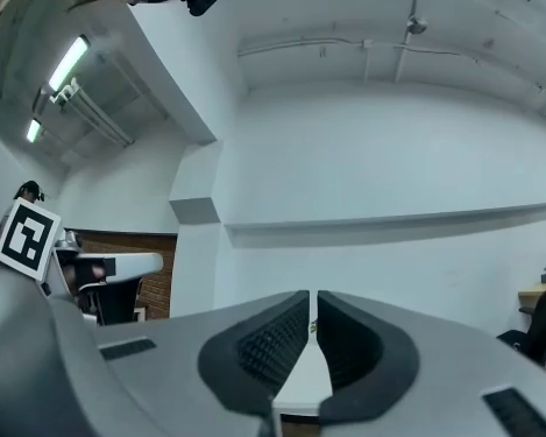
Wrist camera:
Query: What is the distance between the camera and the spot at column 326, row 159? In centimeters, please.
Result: 125.0 centimeters
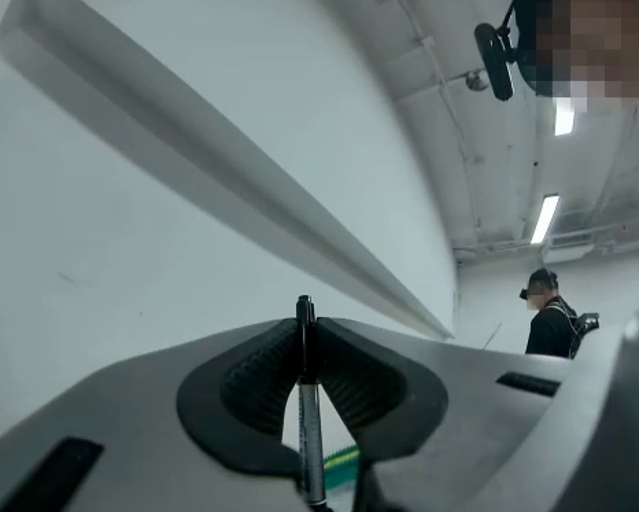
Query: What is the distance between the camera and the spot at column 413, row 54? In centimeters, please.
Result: 110.3 centimeters
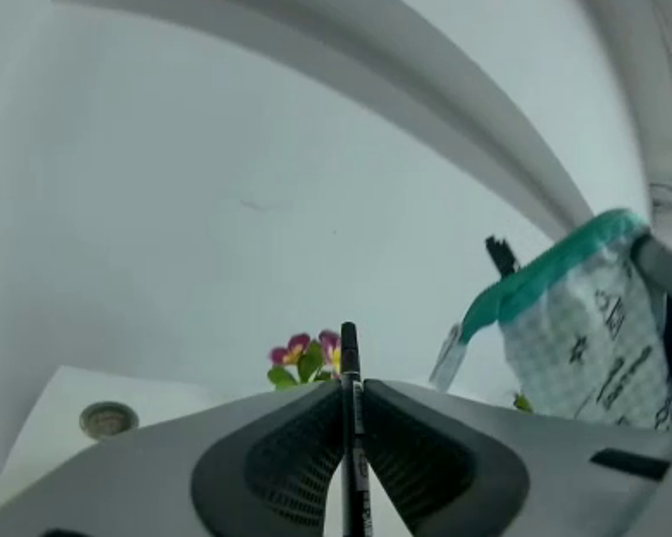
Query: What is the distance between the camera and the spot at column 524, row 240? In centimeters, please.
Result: 86.0 centimeters
